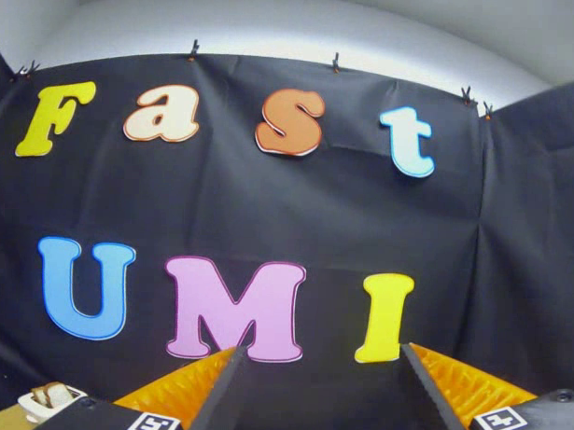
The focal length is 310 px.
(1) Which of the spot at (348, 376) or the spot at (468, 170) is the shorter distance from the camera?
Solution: the spot at (348, 376)
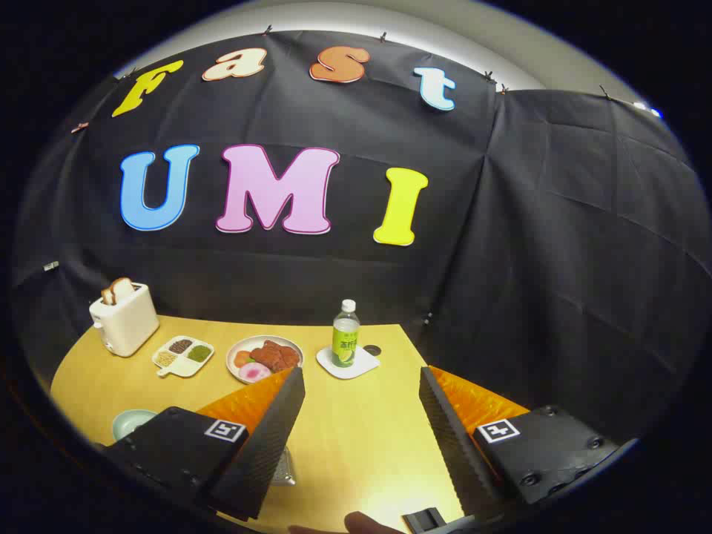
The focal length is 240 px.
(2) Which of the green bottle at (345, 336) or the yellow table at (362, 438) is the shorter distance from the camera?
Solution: the yellow table
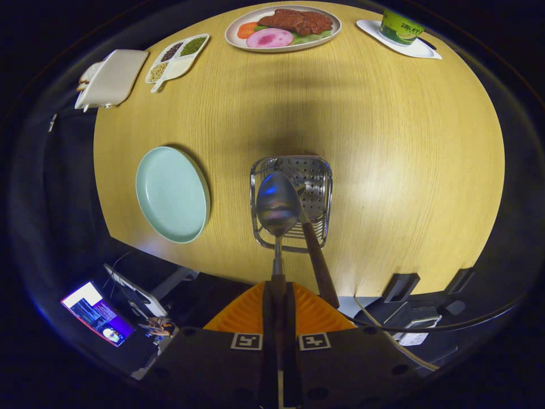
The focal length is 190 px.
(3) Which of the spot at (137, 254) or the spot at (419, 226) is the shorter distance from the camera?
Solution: the spot at (419, 226)
